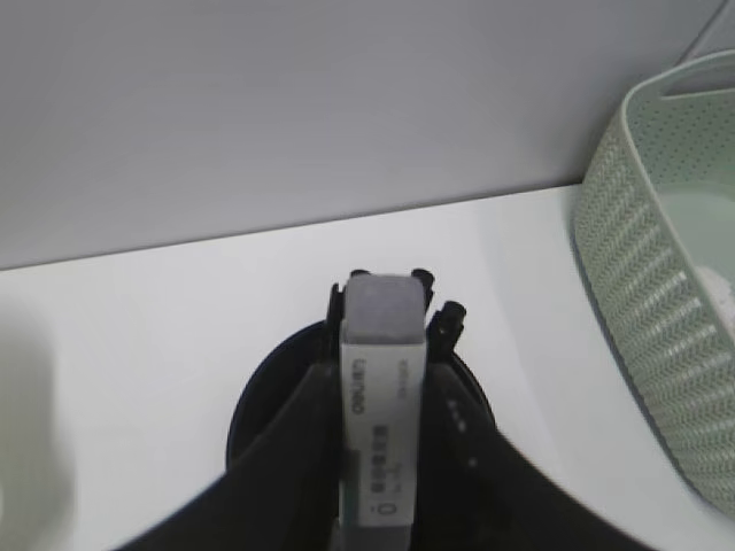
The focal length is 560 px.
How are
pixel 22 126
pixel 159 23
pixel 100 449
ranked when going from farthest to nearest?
pixel 100 449
pixel 22 126
pixel 159 23

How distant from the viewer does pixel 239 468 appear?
0.08 metres

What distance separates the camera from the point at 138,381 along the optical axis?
0.27 metres

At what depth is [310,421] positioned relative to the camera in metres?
0.09

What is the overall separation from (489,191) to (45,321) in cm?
24.8

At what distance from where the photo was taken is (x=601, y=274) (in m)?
0.30

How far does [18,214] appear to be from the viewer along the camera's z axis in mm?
254

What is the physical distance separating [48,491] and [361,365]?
0.21 metres

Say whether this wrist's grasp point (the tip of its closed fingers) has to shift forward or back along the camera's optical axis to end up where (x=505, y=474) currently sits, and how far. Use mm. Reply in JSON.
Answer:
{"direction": "back", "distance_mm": 43}

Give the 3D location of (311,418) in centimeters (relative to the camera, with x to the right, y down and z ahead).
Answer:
(-0.9, 2.7, 9.3)

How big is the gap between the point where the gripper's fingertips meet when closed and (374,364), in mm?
27

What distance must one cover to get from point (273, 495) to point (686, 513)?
0.878 feet

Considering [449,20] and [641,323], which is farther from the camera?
[641,323]

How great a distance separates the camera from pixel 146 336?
0.915ft

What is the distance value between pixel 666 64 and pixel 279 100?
7.28 inches

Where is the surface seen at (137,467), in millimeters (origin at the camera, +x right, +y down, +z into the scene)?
(-101, 94, 251)

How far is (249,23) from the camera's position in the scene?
0.20m

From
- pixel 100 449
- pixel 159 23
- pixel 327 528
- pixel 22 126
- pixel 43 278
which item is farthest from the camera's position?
pixel 43 278

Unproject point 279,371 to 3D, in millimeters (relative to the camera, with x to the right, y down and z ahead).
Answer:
(-28, 36, 177)

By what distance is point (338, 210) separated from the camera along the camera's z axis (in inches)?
12.46

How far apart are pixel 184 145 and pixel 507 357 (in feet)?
0.62

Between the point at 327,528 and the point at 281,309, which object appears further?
the point at 281,309

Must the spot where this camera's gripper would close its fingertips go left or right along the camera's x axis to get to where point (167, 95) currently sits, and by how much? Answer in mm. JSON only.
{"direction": "left", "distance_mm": 78}

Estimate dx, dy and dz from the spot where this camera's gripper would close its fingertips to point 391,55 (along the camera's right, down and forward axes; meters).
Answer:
(0.007, -0.111, 0.104)

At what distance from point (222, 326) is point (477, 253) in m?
0.14

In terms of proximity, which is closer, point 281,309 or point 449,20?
point 449,20

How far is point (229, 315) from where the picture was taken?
0.29 meters
